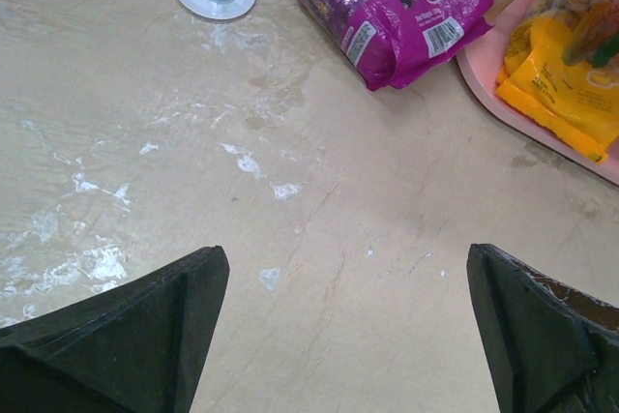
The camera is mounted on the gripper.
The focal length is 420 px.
- Assuming x increases rightward, does the packet located at [567, 86] have a smaller x-coordinate than the image's centre pixel?
- no
- Suppose a half-photo thumbnail must exclude the packet located at [567, 86]. Which half, right or left, should it show?
- left
